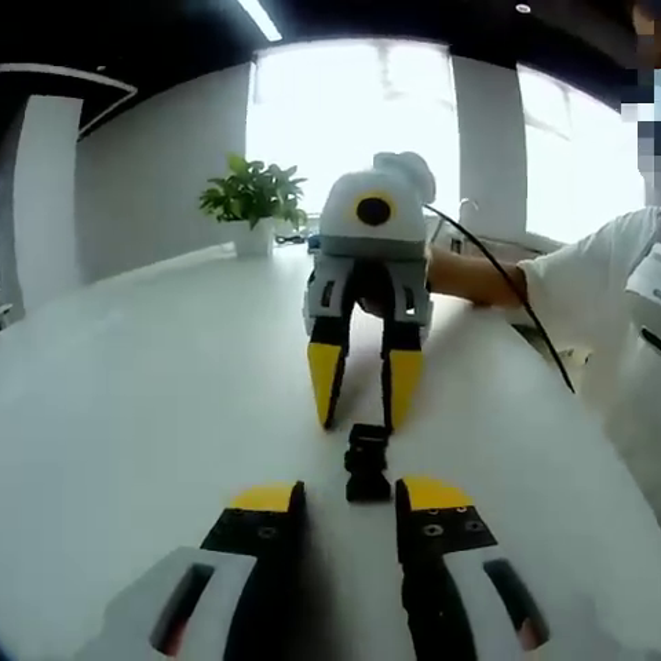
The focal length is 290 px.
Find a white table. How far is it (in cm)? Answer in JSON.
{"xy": [95, 413], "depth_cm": 16.3}
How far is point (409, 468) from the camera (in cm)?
14.3
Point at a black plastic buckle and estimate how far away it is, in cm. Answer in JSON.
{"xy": [368, 462], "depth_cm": 13.8}
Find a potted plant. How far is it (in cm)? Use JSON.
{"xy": [254, 200], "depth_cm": 82.0}
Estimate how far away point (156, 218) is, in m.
2.169
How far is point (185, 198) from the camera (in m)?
2.109
